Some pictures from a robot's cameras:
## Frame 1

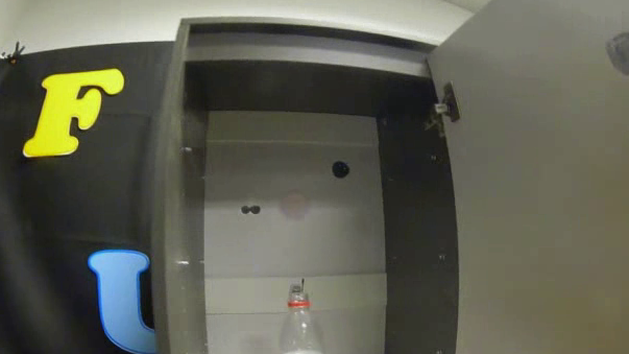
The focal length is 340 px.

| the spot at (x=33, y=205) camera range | 65 cm |
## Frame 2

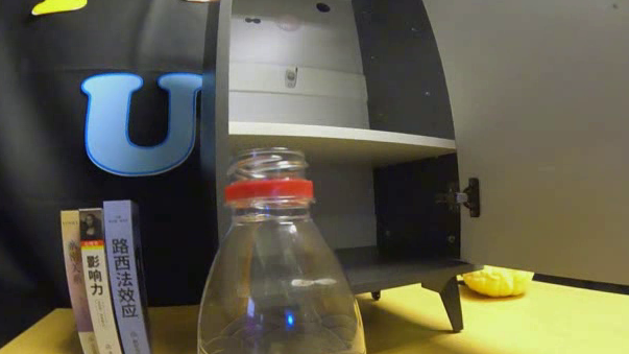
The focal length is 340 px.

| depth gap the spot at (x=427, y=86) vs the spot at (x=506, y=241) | 19 cm |
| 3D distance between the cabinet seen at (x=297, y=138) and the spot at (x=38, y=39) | 88 cm |
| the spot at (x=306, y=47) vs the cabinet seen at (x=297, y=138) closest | The cabinet seen at (x=297, y=138) |
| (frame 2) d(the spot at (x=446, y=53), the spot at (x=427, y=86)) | 9 cm |
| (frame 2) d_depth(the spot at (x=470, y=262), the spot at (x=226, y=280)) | 34 cm |
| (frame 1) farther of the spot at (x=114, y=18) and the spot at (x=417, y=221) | The spot at (x=114, y=18) |
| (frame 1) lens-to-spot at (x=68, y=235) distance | 66 cm |
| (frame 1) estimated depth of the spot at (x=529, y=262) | 27 cm |
